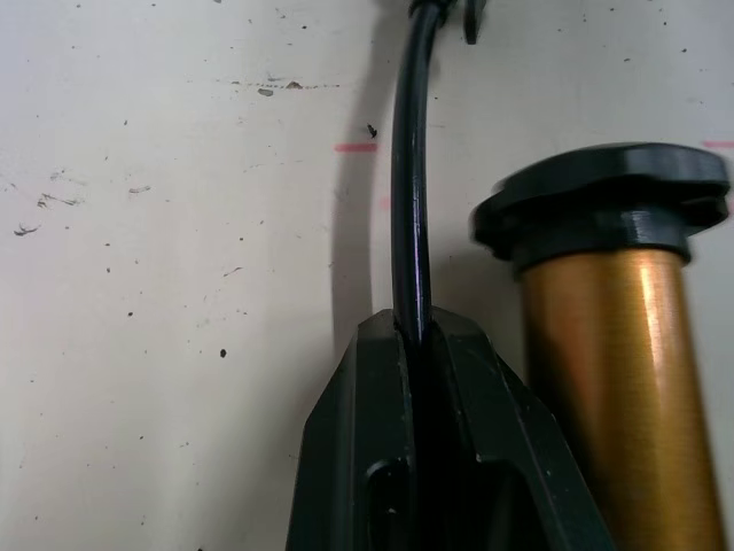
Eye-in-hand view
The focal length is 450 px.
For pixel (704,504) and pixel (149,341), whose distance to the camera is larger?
Of the two, pixel (704,504) and pixel (149,341), the farther is pixel (149,341).
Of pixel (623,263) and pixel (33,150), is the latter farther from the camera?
Yes.
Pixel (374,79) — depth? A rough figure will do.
The depth at pixel (374,79) is 13cm.
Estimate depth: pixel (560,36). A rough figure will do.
The camera sees pixel (560,36) at a depth of 14cm.
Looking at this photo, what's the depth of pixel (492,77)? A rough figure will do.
Along the camera's viewing axis, pixel (492,77) is 13cm out.
